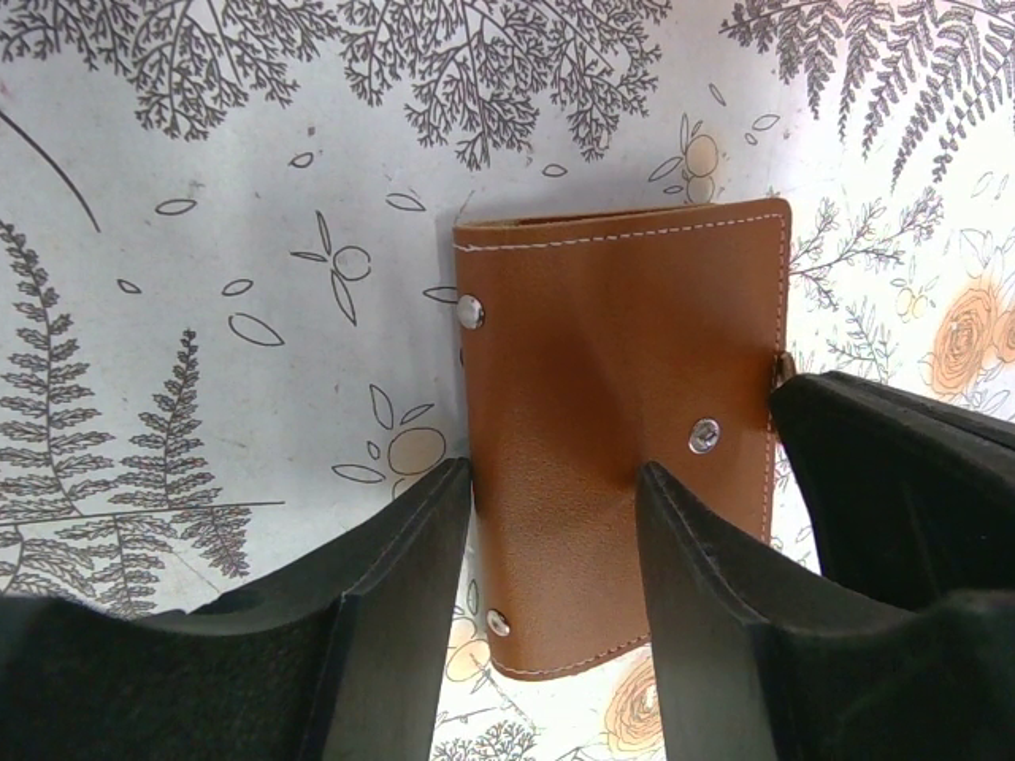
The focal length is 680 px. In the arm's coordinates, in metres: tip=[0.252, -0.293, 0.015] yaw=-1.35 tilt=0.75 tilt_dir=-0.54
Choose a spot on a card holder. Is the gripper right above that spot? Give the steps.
Card holder: at (620, 308)
Going straight down, the gripper lands at: (551, 473)
Gap right in the picture ~ 0.013 m
Gap up in the picture ~ 0.036 m
Picture right, in the arm's axes = (cos(yaw), sin(yaw)) = (cos(-1.35), sin(-1.35)) = (0.219, -0.976)
Picture up, in the arm's axes = (-sin(yaw), cos(yaw)) = (0.976, 0.219)
Move = gap right * picture right + gap up * picture up = 0.013 * (0.219, -0.976) + 0.036 * (0.976, 0.219) = (0.038, -0.005) m
New position = tip + move = (0.252, -0.293) + (0.038, -0.005) = (0.290, -0.298) m
Distance to move = sqrt(0.038**2 + (-0.005)**2) = 0.038 m
Lined up (within 0.02 m)? 0.038 >= 0.02, so no
